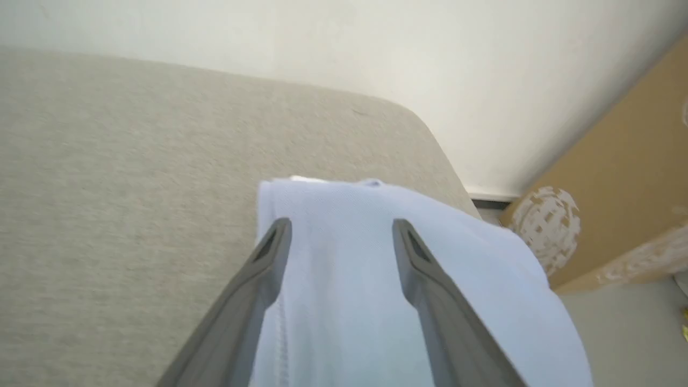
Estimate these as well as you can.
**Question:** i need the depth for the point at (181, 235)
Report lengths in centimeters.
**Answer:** ~16.5 centimetres

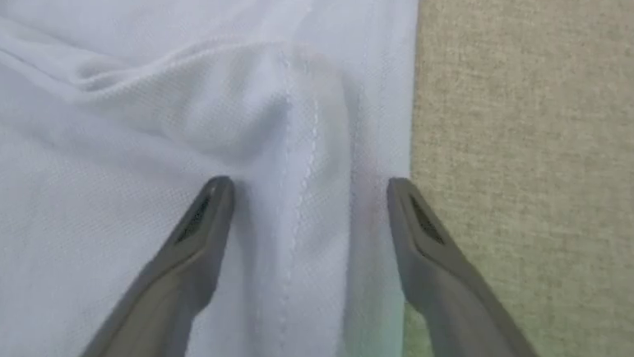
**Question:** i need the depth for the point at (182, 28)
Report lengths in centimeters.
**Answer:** ~12.3 centimetres

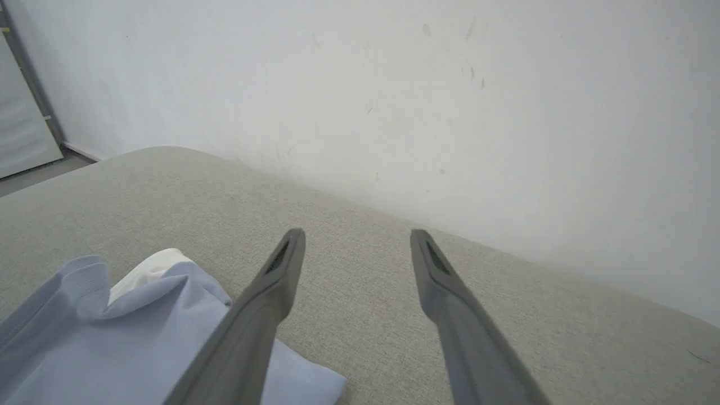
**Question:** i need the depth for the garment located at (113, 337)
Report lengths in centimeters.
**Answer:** ~21.9 centimetres

